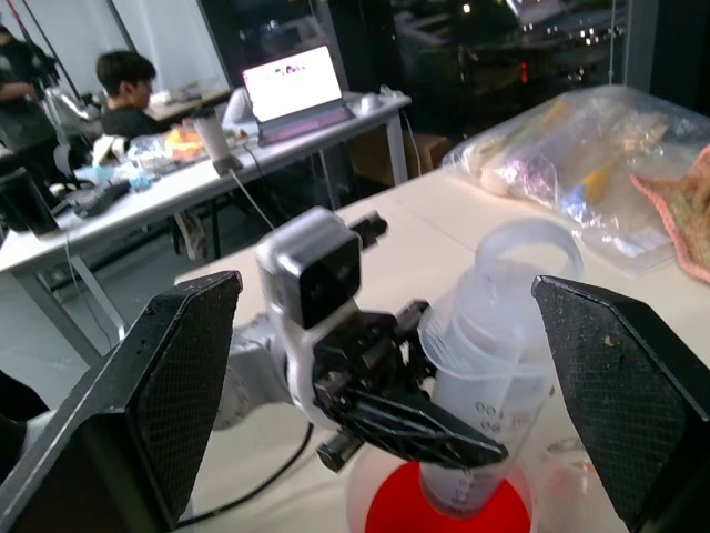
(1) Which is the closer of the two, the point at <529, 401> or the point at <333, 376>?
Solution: The point at <529, 401>.
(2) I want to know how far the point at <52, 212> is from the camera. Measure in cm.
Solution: 136.7 cm.
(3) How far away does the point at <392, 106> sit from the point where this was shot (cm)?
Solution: 156.1 cm.
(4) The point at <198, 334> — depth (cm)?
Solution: 7.7 cm.
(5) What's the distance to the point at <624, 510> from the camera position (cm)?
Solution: 7.1 cm.
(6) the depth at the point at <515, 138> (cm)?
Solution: 69.9 cm.
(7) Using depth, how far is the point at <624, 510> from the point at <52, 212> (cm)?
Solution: 163.6 cm.
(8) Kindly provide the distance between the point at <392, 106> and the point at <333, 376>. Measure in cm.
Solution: 149.2 cm.
